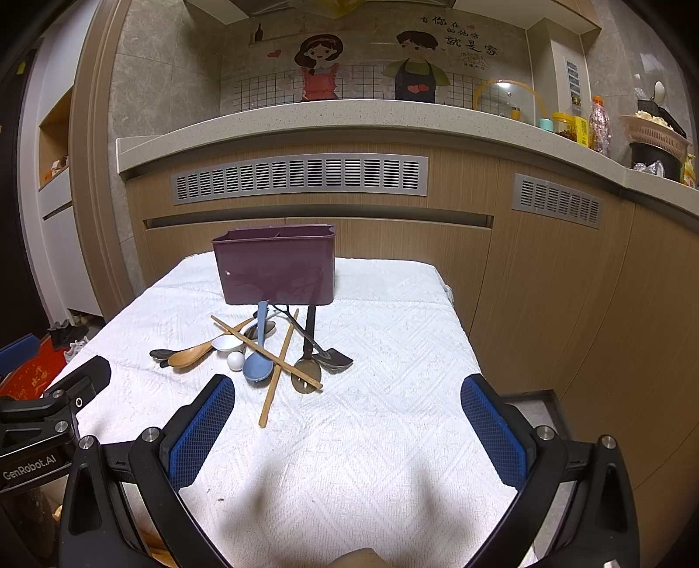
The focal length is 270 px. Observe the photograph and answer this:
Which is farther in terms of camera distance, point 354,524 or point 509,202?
point 509,202

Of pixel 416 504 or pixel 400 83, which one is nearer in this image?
pixel 416 504

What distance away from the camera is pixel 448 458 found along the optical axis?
187mm

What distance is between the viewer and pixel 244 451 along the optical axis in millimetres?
193

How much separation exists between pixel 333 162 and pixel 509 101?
921 mm

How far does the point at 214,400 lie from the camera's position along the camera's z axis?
88 millimetres

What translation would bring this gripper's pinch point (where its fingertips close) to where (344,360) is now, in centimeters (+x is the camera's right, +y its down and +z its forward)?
(-0.5, 3.6, 17.1)

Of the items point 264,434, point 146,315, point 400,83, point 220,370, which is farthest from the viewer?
point 400,83

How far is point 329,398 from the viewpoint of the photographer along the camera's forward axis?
9.93 inches

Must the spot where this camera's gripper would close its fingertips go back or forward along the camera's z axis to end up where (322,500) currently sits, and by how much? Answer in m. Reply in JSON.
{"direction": "forward", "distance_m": 0.030}

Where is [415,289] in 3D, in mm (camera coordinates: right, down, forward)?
(115, -13, 456)

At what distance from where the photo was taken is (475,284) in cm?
56.6

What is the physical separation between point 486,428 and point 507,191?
54.4cm

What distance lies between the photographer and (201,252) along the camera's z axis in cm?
60.9

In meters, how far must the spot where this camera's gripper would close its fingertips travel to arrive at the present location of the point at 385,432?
0.126

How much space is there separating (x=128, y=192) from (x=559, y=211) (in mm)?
1130

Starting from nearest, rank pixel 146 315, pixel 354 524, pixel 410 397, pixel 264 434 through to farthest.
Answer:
pixel 354 524 < pixel 264 434 < pixel 410 397 < pixel 146 315

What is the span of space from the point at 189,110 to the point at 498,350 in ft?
4.374

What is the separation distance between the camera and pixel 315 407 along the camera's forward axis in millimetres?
242

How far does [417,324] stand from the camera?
36.4cm

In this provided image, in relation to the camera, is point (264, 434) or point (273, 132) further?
point (273, 132)

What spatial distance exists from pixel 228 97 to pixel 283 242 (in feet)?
3.457

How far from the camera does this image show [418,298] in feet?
1.394

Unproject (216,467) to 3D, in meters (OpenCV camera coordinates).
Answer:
(-0.112, 0.145, 0.175)

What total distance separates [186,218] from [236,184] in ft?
0.596

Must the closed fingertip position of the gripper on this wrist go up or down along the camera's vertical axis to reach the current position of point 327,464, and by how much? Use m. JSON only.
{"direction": "down", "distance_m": 0.101}

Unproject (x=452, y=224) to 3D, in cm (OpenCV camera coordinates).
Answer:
(21.5, -14.8, 51.4)
